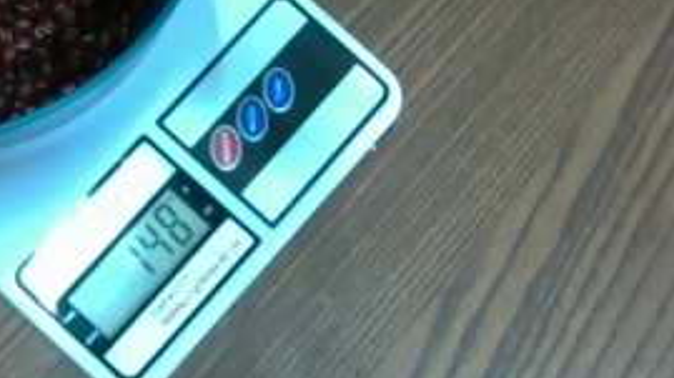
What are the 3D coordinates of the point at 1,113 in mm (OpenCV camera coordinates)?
(-105, -24, 242)

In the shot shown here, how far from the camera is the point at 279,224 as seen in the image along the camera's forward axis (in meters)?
0.287

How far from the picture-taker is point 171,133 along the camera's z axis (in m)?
0.281

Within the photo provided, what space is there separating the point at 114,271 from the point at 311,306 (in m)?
0.073

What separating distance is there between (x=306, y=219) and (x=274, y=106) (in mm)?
43

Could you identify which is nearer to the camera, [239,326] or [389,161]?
[239,326]

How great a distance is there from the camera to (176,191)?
0.914 feet

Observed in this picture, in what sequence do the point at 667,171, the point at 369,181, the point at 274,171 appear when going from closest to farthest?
the point at 274,171 → the point at 369,181 → the point at 667,171

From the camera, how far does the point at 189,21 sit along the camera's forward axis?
0.949 ft

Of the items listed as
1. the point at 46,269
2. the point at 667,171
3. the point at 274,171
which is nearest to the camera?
the point at 46,269

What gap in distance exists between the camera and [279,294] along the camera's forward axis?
29.6 cm

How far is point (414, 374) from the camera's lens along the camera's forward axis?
0.300 meters

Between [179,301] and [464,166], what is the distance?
119 millimetres

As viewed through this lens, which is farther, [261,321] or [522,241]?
[522,241]

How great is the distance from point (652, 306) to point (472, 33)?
12.0 cm

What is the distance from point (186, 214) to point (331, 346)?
0.233 feet

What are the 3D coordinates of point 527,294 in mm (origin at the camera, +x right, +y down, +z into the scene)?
(66, 38, 314)

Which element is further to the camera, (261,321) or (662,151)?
(662,151)

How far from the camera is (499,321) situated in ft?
1.018

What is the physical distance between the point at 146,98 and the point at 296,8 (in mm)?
64

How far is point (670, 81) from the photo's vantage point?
1.127ft

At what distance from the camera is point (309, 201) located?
11.48 inches

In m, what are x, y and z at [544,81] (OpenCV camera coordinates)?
(0.076, -0.041, 0.334)
